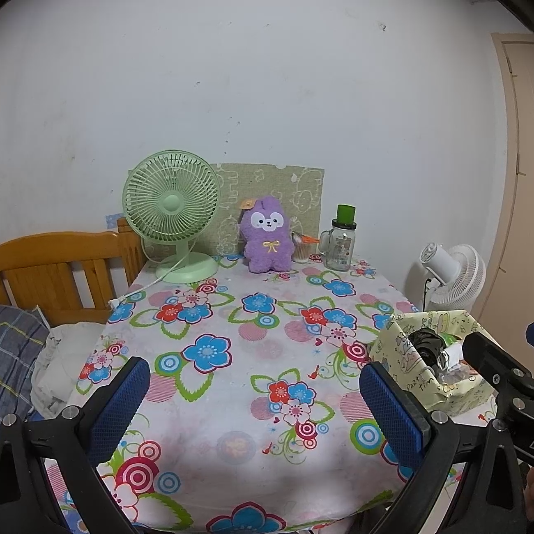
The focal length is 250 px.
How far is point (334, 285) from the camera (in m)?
0.626
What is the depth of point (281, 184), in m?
0.716
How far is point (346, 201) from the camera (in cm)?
75.7
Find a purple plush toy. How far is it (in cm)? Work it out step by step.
Position in the image: (265, 229)
Opposite edges: (245, 238), (289, 231)
Size in the image = √((289 - 245)² + (238 - 231)²) = 45 px
Actual size ≈ 12.3 cm
Depth = focal length · actual size / size in the image = 250 · 12.3 / 45 = 68.3 cm
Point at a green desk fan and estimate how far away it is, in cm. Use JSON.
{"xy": [171, 189], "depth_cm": 47.5}
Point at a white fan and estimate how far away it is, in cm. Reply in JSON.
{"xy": [459, 268], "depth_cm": 70.4}
